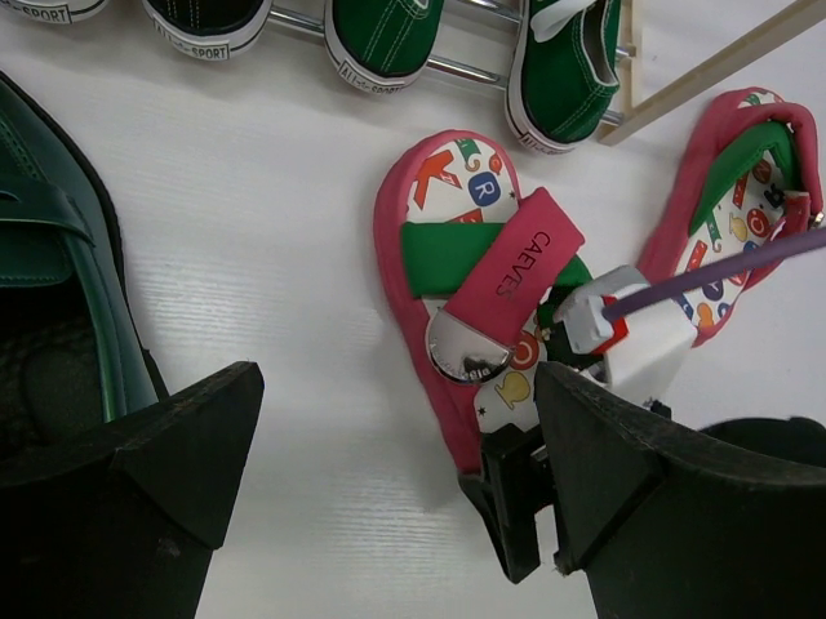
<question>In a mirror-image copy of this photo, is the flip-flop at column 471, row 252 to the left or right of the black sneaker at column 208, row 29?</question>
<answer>Left.</answer>
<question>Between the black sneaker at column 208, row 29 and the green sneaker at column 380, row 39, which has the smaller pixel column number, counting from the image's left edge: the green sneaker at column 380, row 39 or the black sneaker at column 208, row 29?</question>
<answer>The black sneaker.</answer>
